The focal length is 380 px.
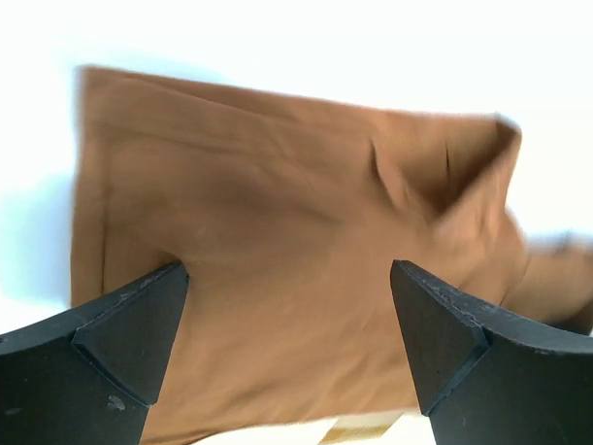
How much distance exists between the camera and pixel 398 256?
7.64 inches

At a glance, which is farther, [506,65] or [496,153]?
[496,153]

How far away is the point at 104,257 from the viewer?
137 mm

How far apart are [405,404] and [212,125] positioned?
0.228m

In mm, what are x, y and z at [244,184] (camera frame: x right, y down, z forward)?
(-20, -15, 147)

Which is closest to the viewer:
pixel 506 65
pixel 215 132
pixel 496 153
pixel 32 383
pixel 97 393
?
pixel 32 383

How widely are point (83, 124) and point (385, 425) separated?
26.6 cm

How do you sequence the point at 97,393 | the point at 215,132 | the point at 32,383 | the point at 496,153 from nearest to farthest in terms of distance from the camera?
1. the point at 32,383
2. the point at 97,393
3. the point at 215,132
4. the point at 496,153

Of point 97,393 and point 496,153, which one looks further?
point 496,153

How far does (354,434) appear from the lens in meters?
0.261

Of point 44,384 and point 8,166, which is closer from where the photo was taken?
point 44,384

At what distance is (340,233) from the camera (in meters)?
0.175

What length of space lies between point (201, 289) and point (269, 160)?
0.062m

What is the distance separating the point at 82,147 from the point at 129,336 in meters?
0.060

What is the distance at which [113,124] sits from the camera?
0.120 metres

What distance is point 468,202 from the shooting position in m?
0.188

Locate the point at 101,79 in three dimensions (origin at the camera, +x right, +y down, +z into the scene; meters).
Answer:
(-0.057, -0.042, 0.112)

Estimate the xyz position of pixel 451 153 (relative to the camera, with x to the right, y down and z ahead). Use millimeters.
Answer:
(72, -32, 174)

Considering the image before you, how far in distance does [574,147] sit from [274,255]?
0.555ft

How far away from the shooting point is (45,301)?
13.8cm

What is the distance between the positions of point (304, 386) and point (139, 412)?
0.375ft

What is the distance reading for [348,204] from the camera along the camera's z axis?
17.0 cm

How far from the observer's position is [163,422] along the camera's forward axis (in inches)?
6.92
